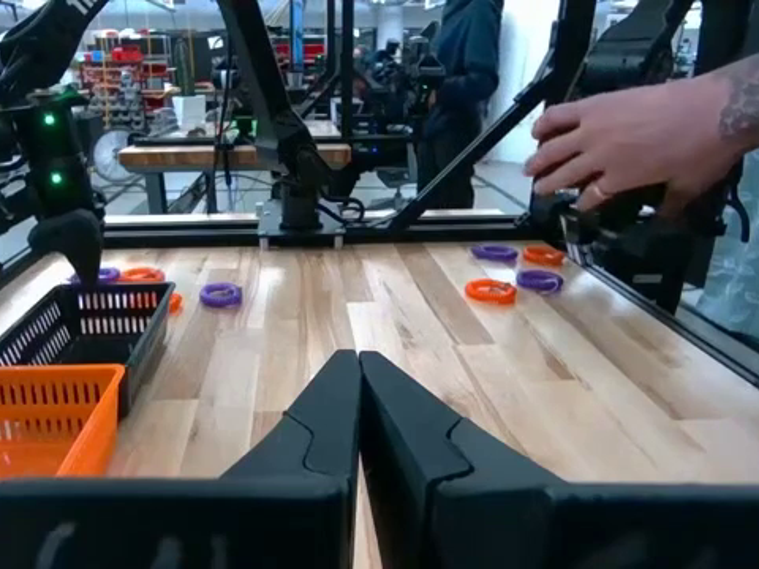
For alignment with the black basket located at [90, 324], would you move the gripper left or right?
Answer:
Left.
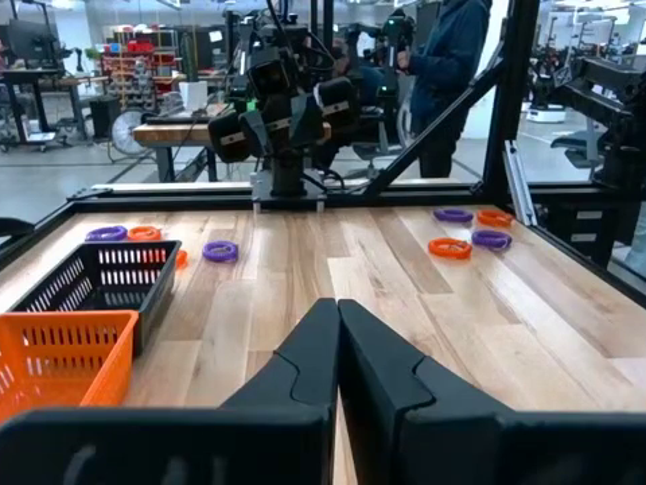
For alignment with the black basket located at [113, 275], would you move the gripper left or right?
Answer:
Left.
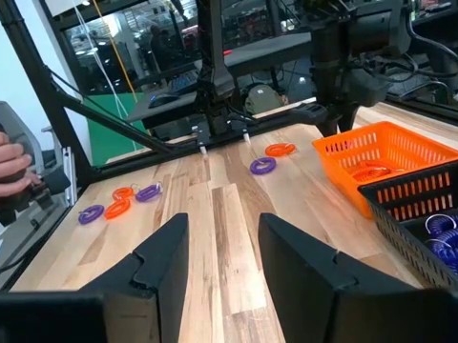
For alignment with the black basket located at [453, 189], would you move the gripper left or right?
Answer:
Right.
